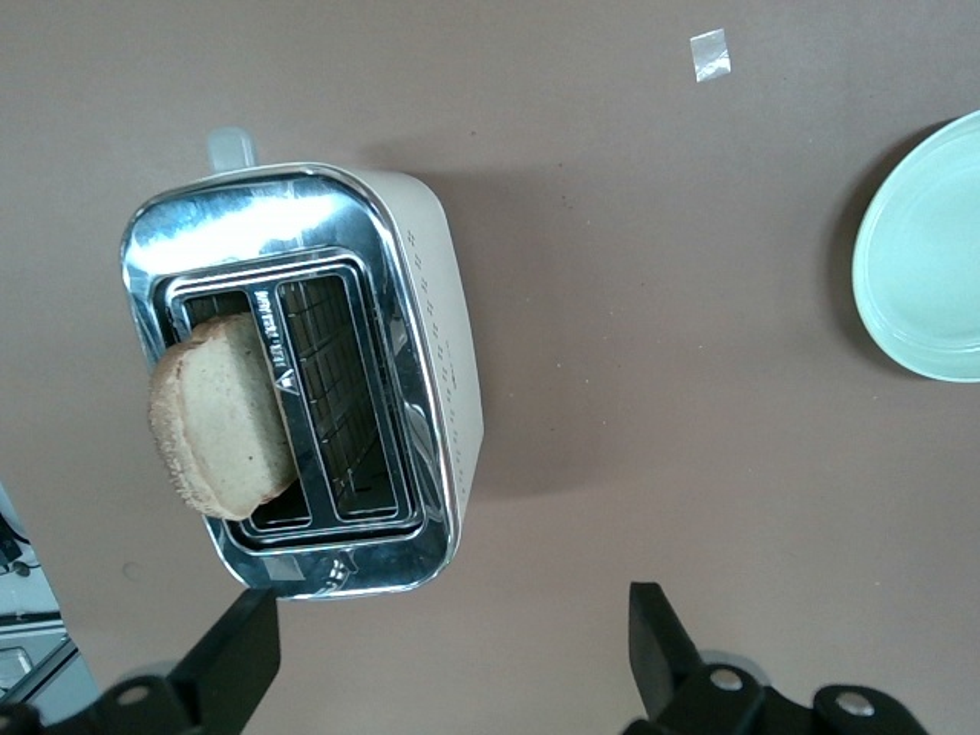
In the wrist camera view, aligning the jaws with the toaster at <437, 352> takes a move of 22mm left and 59mm up.
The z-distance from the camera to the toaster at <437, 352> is 335mm.
